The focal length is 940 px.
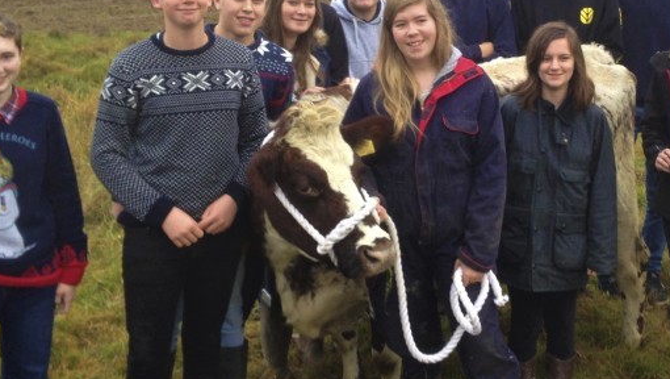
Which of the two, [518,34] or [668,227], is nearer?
[668,227]

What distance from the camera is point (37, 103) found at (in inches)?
155

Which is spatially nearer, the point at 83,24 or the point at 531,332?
the point at 531,332

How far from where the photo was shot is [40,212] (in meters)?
3.95

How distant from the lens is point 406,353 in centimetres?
422

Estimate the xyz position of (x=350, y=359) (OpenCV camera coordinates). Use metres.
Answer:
(0.08, 0.93, 5.16)

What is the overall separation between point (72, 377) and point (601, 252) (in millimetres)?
3053

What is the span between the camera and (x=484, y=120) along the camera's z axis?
3939 millimetres

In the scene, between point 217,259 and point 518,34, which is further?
point 518,34

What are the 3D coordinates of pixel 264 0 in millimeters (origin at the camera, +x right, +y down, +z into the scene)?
(-332, -892, 4432)

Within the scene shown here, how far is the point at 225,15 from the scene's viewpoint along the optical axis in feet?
14.3

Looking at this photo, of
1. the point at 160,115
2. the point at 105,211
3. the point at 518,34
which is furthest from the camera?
the point at 105,211

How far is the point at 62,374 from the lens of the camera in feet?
18.0

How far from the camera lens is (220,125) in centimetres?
386

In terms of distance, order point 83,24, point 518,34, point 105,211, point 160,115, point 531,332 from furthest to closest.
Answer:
point 83,24 > point 105,211 > point 518,34 > point 531,332 > point 160,115

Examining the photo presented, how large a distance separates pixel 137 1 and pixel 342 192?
14.6m

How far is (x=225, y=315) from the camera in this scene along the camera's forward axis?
4.23 metres

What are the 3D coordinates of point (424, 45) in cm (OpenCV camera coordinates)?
(39, -62, 399)

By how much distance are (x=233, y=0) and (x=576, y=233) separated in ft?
6.27

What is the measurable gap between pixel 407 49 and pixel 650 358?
8.40ft

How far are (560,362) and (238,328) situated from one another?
1.59 metres

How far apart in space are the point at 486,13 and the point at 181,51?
7.85ft

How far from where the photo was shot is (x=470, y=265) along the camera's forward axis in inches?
154
